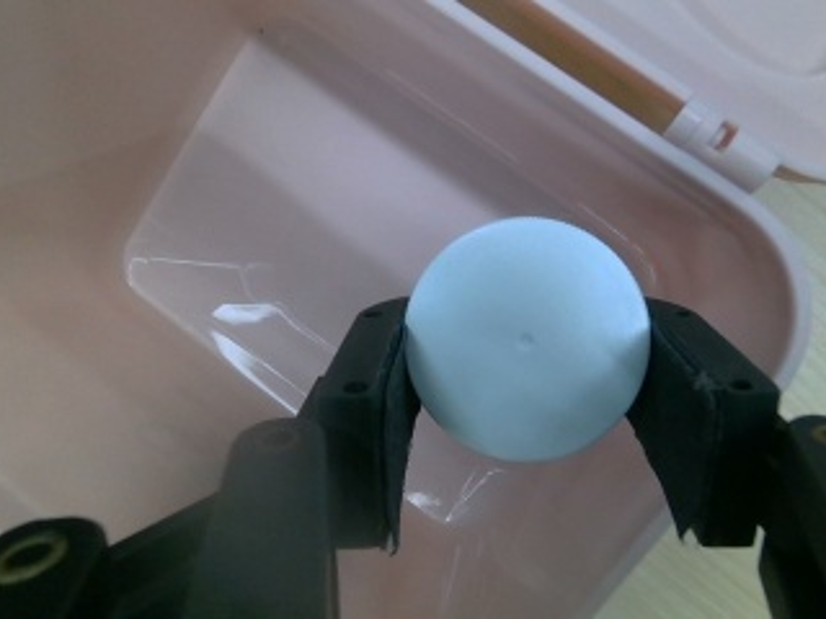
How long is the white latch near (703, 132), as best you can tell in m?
It's about 0.019m long.
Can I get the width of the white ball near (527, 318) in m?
I'd say 0.039m.
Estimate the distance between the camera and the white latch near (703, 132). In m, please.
0.099m or so.
